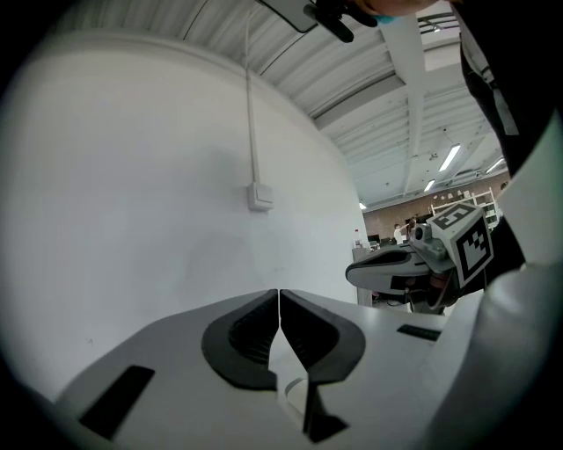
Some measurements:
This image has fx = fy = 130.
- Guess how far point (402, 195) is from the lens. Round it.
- about 376 centimeters
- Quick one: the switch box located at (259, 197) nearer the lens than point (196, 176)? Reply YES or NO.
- NO
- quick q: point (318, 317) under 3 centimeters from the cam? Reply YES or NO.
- NO
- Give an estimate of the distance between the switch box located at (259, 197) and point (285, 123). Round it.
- about 74 centimeters
